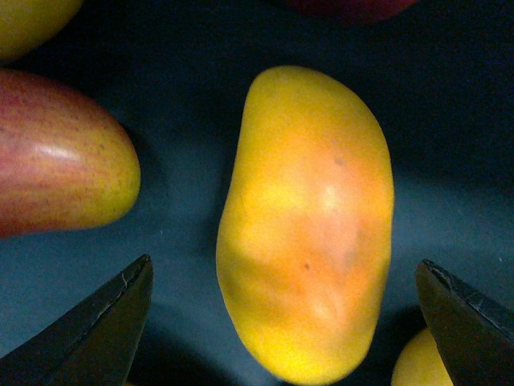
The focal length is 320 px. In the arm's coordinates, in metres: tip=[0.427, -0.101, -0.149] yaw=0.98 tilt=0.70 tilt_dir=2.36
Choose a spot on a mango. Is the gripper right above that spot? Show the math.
Mango: pixel (305, 202)
Spot straight below the gripper: (282, 268)
Offset right in the picture ≈ 0.005 m
Offset up in the picture ≈ 0.020 m
Picture right, in the arm's axes = (cos(yaw), sin(yaw)) = (cos(0.98), sin(0.98)) = (0.557, 0.830)
Picture up, in the arm's axes = (-sin(yaw), cos(yaw)) = (-0.830, 0.557)
Move = offset right · picture right + offset up · picture up = 0.005 · (0.557, 0.830) + 0.020 · (-0.830, 0.557) = (-0.014, 0.015) m
Target = tip + move = (0.427, -0.101) + (-0.014, 0.015) = (0.413, -0.086) m
Length of the move = √((-0.014)² + 0.015²) = 0.021 m
Lined up (within 0.02 m)? 0.021 ≥ 0.02, so no
